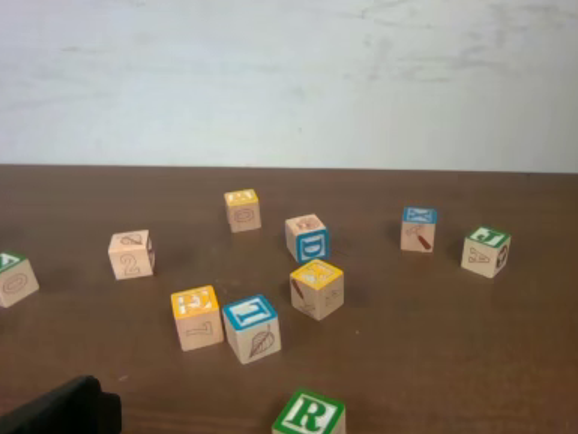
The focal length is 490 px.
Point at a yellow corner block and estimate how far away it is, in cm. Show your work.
Location: (194, 302)
Opposite edges: (173, 307), (216, 296)
Size in pixels = sqrt((216 - 173)^2 + (307 - 296)^2) = 44 px
True size ≈ 3.0 cm
Depth = focal length * true size / size in pixels = 490 * 3.0 / 44 = 33.4 cm
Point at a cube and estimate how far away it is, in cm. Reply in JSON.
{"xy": [5, 275], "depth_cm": 38.2}
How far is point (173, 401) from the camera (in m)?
0.31
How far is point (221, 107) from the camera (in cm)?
59.4
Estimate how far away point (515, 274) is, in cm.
42.5
